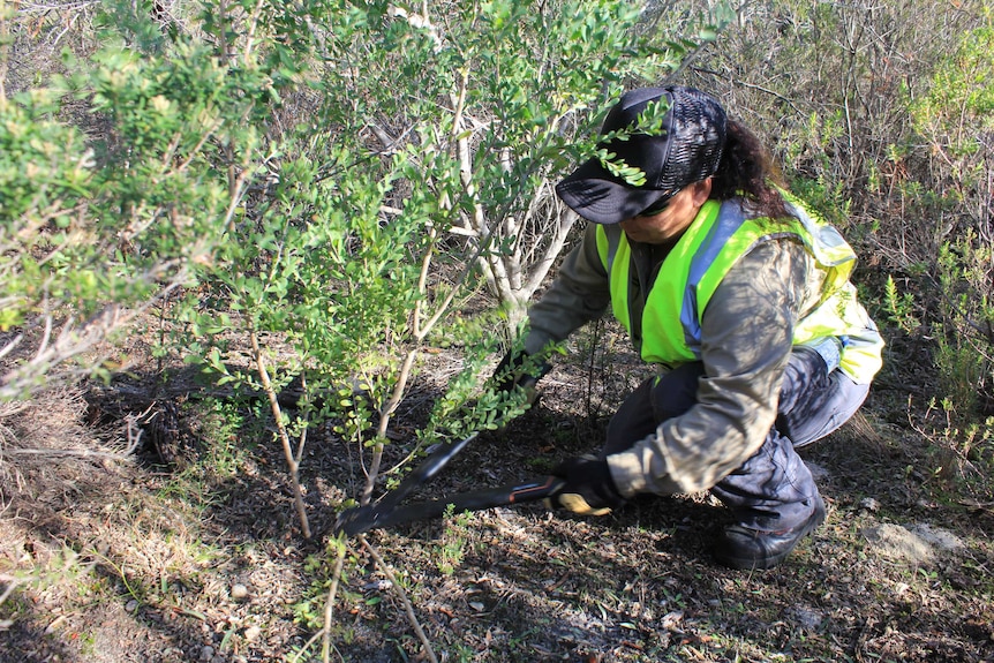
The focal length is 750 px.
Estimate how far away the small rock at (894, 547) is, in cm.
264.1
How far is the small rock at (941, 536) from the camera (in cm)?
267.2
